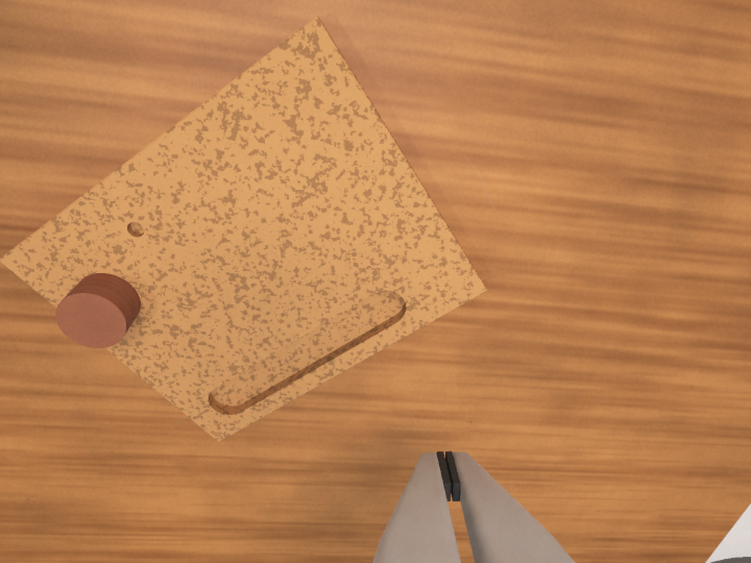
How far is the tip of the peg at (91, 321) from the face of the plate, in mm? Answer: 14
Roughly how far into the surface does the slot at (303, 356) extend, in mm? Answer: 5
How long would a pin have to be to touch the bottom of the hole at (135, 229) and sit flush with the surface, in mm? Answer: 3
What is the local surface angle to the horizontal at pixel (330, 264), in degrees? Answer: 0
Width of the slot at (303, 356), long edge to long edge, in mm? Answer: 16
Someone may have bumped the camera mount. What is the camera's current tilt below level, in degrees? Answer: 61
